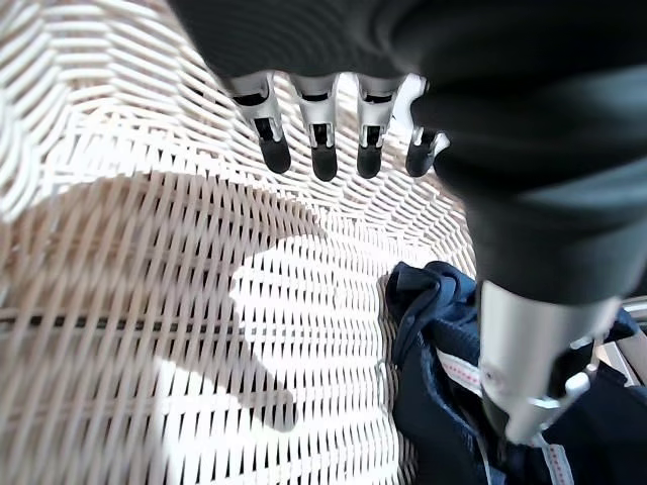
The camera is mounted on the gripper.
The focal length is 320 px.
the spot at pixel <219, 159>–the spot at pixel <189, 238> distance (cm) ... 4.9
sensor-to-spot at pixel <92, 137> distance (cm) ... 11.9
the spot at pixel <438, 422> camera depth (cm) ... 15.6
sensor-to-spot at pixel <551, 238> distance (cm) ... 5.4
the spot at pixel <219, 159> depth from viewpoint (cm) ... 15.7
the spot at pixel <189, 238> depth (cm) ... 13.2
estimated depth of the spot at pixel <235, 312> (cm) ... 13.5
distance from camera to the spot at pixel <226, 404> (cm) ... 12.0
